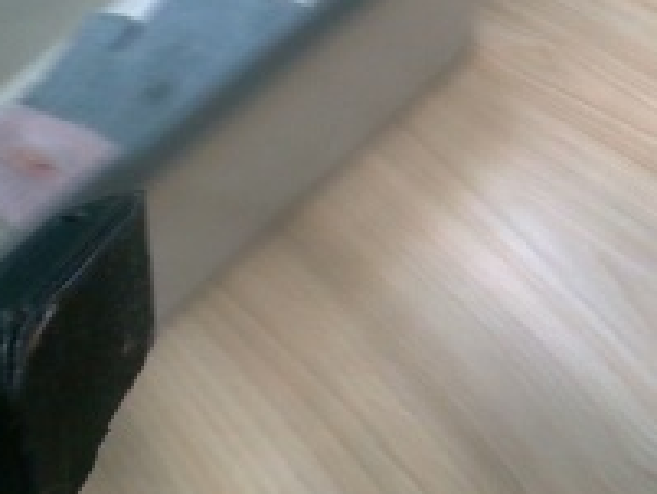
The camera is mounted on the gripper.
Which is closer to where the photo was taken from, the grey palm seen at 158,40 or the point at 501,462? the point at 501,462
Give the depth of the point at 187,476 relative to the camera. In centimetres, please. 24.4 cm
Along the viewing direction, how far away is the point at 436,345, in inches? 9.6 in
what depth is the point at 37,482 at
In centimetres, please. 6.8 cm
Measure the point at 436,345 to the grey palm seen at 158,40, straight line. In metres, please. 0.182 m
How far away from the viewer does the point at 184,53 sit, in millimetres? 306 mm
